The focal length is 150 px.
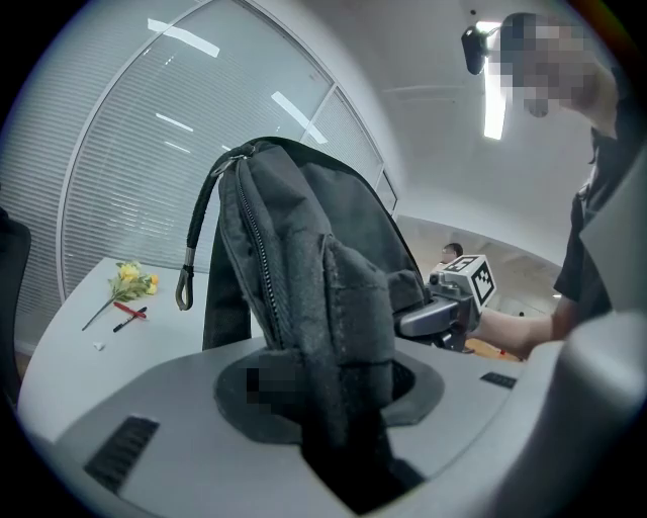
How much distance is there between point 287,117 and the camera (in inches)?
29.69

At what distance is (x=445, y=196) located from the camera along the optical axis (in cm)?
205.9

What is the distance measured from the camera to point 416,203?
2.325 meters

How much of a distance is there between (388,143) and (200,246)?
229.5cm

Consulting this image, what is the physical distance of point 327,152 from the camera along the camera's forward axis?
3.511ft

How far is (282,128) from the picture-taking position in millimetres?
767

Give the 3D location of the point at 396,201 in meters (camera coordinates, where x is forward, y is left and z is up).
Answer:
(2.425, -1.260, 0.985)

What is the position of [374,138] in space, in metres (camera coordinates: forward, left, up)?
(1.383, -0.553, 1.328)

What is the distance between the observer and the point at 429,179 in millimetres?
2239

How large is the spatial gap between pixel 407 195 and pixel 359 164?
5.099 ft

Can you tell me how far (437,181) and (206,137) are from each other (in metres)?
3.127

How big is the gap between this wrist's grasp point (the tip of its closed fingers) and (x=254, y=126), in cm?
103.8

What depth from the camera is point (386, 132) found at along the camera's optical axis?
1531 millimetres

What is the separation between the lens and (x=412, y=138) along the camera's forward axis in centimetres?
186.3

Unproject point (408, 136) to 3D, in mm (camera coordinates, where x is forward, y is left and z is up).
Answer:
(1834, -1327, 1924)

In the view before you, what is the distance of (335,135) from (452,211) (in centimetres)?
217.6

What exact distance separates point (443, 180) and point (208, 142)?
3158 millimetres

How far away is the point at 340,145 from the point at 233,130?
88.5cm

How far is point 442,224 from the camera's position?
202.8 cm
